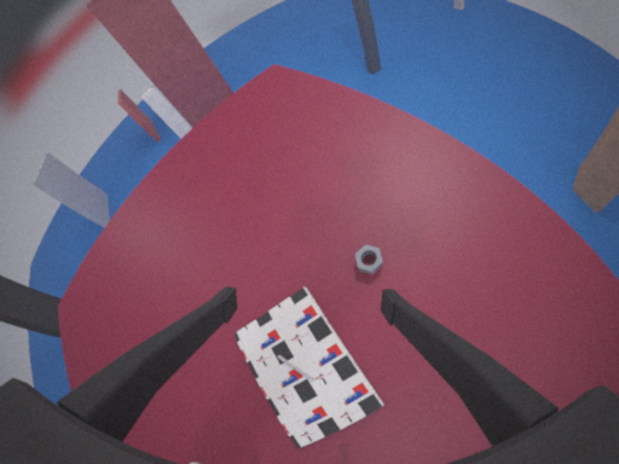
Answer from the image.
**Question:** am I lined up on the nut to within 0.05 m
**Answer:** No.

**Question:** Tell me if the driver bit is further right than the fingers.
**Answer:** No.

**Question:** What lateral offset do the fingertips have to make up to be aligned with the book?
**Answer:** Right 0.005 m.

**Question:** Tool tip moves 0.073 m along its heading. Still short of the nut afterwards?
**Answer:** Yes.

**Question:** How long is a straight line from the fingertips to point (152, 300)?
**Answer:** Approx. 0.422 m.

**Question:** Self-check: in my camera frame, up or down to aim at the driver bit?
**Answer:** Down.

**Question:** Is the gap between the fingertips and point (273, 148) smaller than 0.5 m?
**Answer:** Yes.

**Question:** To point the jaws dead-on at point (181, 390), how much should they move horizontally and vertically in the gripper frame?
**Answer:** Left 0.213 m / down 0.247 m.

